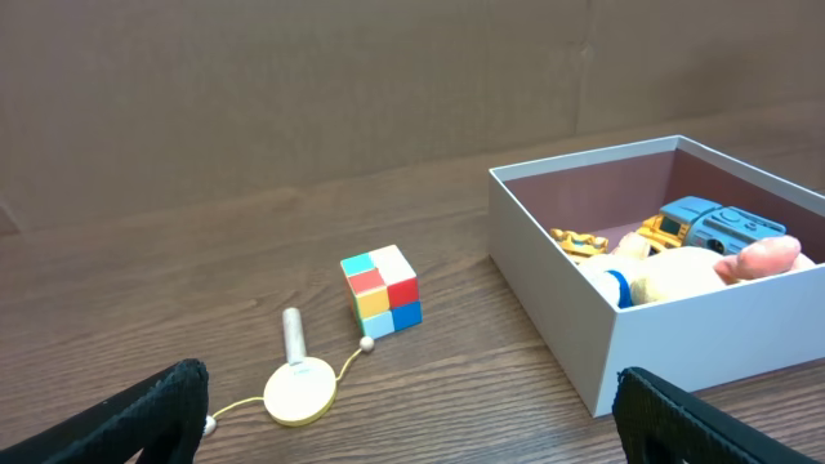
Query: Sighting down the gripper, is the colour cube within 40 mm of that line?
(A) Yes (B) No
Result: (B)
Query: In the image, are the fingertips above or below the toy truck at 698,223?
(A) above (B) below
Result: (B)
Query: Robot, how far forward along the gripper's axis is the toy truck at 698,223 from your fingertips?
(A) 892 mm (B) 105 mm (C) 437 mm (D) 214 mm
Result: (D)
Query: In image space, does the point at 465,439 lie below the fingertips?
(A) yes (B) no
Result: (A)
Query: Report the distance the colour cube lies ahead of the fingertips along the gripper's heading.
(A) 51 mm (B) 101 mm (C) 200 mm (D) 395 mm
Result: (C)
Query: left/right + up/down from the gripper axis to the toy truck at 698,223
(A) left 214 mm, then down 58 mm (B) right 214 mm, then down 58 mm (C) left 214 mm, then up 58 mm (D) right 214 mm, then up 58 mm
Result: (B)
